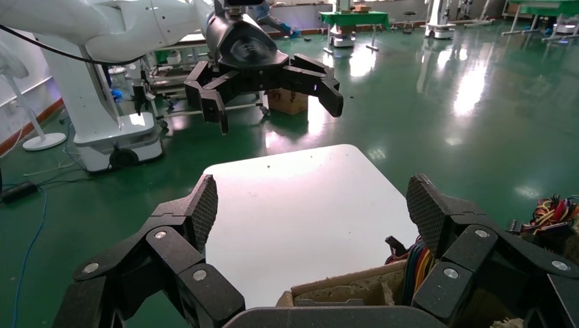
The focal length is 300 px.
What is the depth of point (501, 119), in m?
2.661
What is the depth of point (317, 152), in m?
1.025
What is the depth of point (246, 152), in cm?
230.9
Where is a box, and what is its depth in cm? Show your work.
Location: (288, 102)
Edges: (268, 97), (307, 107)
Size in pixels = sqrt((307 - 268)**2 + (107 - 97)**2) = 40 px
Physical size ~ 42.1 cm
Depth = focal length * physical size / size in pixels = 300 * 42.1 / 40 = 315.8 cm
